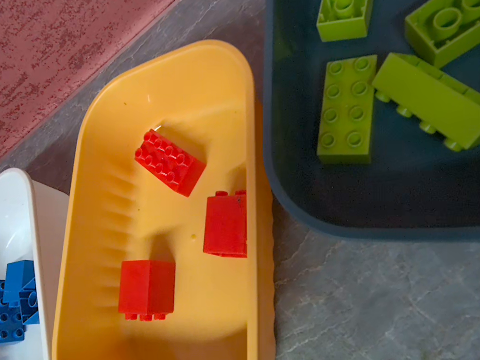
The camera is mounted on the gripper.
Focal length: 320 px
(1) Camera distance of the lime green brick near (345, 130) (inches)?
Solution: 8.1 inches
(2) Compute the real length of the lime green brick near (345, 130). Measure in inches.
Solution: 2.6 inches
